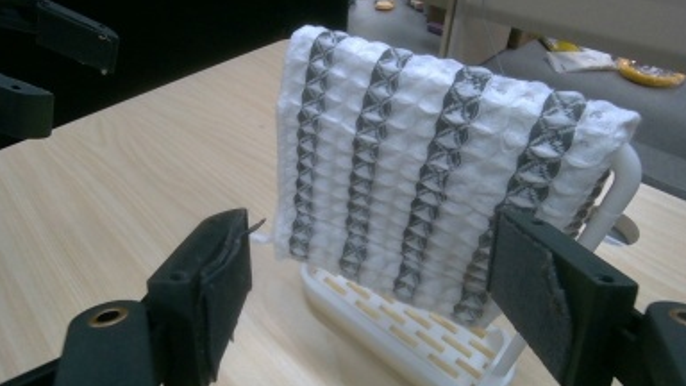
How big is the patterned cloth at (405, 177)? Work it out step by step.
Actual size ≈ 14.0 cm
Edges: (279, 143), (579, 224)
Size in pixels = √((579 − 279)² + (224 − 143)²) = 311 px
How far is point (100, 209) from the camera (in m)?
0.378
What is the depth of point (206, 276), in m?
0.072
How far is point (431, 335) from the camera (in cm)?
27.0
